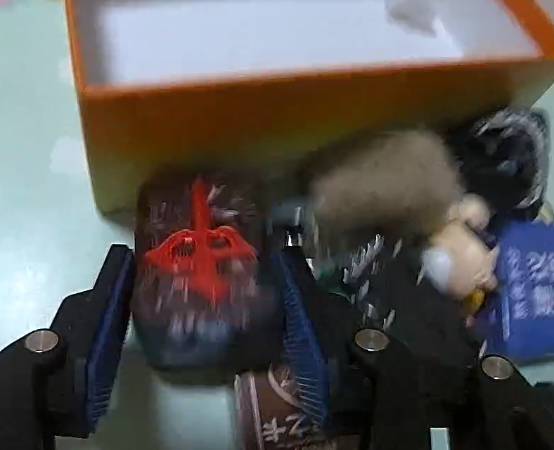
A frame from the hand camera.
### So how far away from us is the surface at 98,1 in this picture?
183 millimeters

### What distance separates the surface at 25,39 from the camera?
166 millimeters

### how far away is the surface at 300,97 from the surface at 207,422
103 millimeters

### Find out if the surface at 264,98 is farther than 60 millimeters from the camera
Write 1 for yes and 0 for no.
1

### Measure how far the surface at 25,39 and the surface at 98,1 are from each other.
43 millimeters

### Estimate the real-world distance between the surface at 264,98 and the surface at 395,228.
66 millimeters

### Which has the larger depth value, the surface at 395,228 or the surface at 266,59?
The surface at 266,59

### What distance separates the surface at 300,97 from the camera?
109 millimeters

